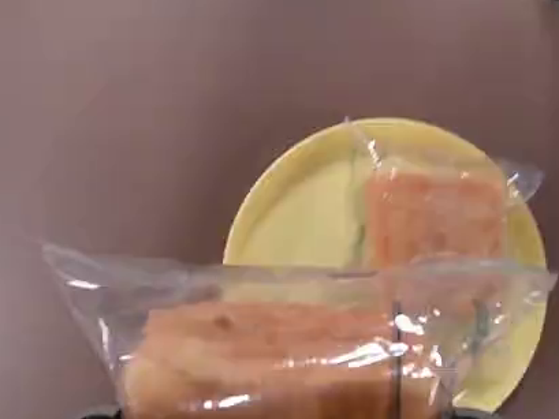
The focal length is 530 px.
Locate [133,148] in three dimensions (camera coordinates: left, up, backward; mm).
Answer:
(84, 36, -316)

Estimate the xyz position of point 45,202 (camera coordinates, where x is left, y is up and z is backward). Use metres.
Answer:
(0.131, 0.004, -0.311)

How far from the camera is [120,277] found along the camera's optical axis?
279 millimetres

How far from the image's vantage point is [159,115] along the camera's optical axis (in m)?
0.318

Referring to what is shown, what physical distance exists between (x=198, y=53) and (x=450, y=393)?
0.863 ft

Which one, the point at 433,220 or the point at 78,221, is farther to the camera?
the point at 78,221

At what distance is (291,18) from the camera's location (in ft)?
1.074

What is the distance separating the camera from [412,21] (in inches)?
12.97

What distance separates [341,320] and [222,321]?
0.028 meters

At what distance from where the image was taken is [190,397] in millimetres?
113

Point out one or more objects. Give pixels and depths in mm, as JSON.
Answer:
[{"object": "bread pack", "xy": [300, 382], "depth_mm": 111}]

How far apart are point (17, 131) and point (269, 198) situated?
149 mm

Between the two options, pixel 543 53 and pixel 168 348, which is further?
pixel 543 53

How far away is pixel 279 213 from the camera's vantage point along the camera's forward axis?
12.05 inches

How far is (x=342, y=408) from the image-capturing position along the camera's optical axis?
4.33 inches

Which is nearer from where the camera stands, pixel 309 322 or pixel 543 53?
pixel 309 322

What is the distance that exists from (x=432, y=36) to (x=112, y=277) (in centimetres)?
23.9

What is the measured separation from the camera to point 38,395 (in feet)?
0.981
